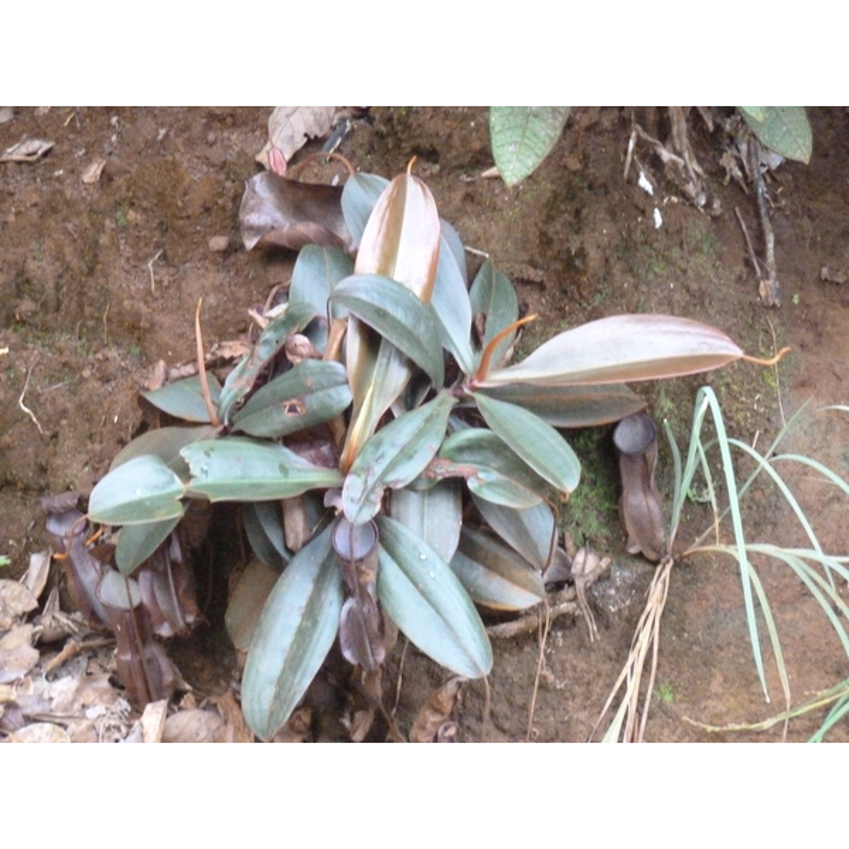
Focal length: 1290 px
Operator: Would you mind estimating how wide the bronze-tinted leaf at pixel 406,265 is (cm)? A rough figure will do. Leave out the unit.
Robot: 5
Operator: the dark brown leaf on ground at pixel 292,214 broader than 3 centimeters
Robot: Yes
Operator: The plant with broad leaves vs the dead twig at pixel 766,227, which is nearer the lens?
Robot: plant with broad leaves
Operator: How long is the dead twig at pixel 766,227 physically (cm)? A rough figure will do. Leave out the unit.
Robot: 12
Operator: Depth reading at the bronze-tinted leaf at pixel 406,265 (cm)? A rough figure will do. Leave out the unit.
Robot: 79
